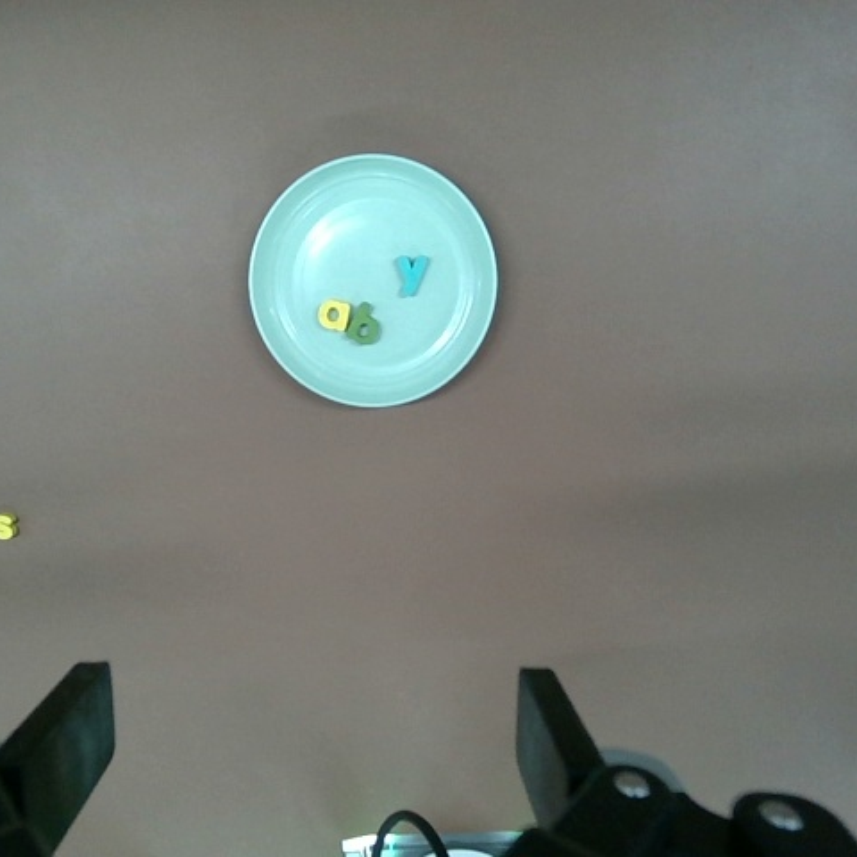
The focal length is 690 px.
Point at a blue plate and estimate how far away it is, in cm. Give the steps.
Pixel: (349, 232)
Edges: (374, 154), (374, 406)
Size in the image = 406 − 154 = 252 px
Actual size ≈ 19.8 cm
Depth = focal length × actual size ÷ size in the image = 690 × 19.8 ÷ 252 = 54.2 cm
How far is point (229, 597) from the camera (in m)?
0.653
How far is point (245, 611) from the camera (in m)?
0.655
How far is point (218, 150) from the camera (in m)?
0.560
